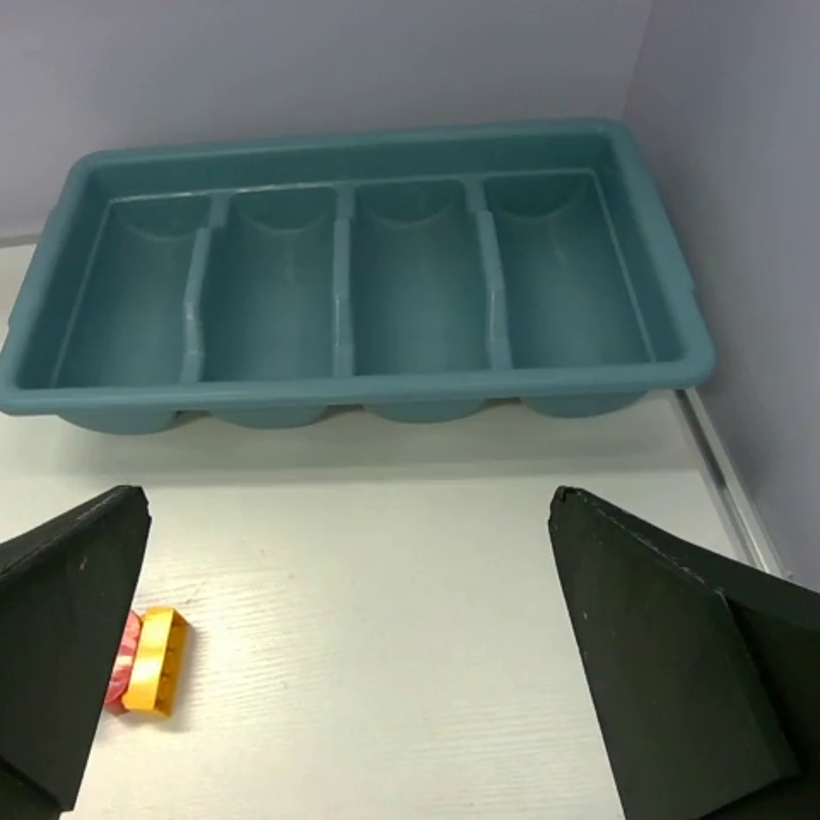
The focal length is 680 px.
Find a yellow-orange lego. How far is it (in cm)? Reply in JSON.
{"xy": [163, 641], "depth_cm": 43.0}
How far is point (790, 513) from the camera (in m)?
0.477
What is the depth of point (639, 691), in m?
0.103
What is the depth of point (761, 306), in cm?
47.9
